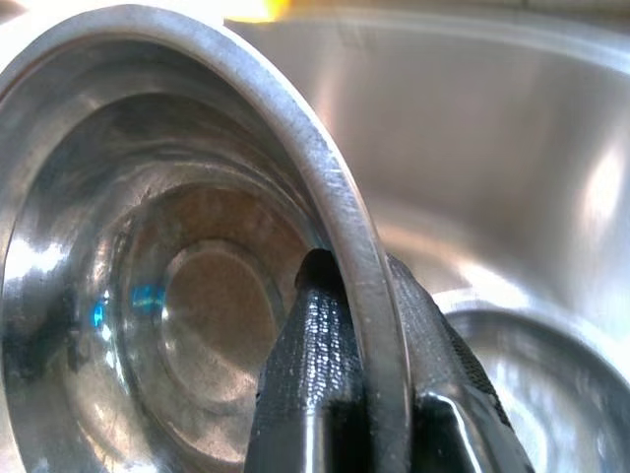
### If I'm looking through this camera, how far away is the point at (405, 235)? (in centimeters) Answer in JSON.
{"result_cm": 37.2}

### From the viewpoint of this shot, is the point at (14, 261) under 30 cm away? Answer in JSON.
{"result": true}

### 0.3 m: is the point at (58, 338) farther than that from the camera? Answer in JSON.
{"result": false}

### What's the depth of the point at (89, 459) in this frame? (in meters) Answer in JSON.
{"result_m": 0.132}

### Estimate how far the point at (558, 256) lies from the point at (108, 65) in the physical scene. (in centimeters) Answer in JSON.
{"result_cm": 30.4}

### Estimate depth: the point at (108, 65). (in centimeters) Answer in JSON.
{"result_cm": 9.4}

